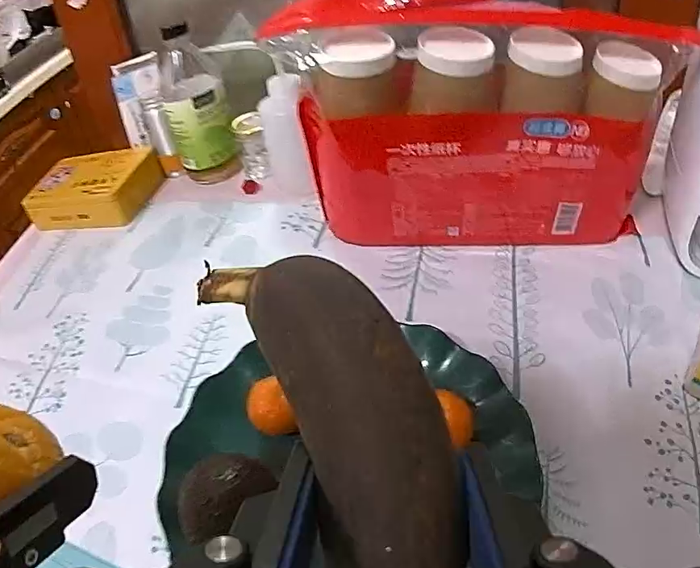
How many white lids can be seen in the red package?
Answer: There are four white lids.
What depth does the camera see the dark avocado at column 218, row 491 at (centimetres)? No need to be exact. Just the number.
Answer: 25
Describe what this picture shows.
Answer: A gripper holds a very dark banana over a green plate with small orange fruits and a dark avocado, on a table with a tree-patterned cloth, a red package, a yellow box and bottles.
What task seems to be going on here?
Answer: Moving a banana with a gripper
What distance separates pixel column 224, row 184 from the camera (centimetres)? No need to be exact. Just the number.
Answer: 57
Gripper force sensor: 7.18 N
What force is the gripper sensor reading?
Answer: The gripper force sensor reads 7.18 N.
